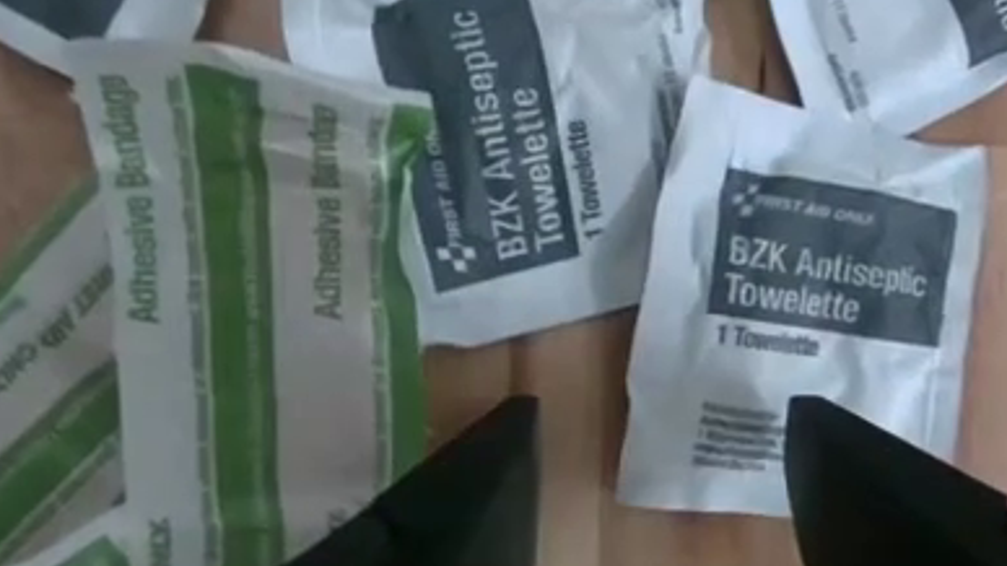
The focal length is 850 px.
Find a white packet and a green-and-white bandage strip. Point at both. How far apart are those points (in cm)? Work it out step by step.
White packet: pixel (535, 14), depth ≈ 10.7 cm
Green-and-white bandage strip: pixel (253, 151), depth ≈ 9.3 cm
Offset in the image plane ≈ 3.6 cm
Depth offset = 10.7 - 9.3 = 1.4 cm
Total distance = √(offset in the image plane² + depth offset²) = √(3.6² + 1.4²) = 3.9 cm
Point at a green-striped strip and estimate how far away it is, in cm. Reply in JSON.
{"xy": [224, 92], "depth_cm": 9.1}
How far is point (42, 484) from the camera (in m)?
0.095
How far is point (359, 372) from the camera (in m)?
0.101
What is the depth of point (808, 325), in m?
0.116
